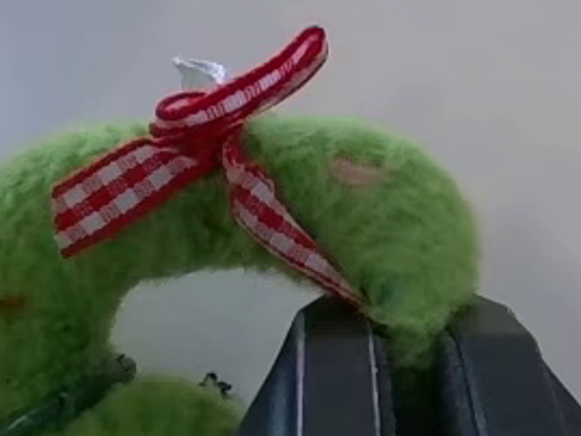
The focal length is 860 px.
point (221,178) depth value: 93 millimetres
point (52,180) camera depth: 93 millimetres
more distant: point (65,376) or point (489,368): point (65,376)
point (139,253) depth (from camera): 96 millimetres
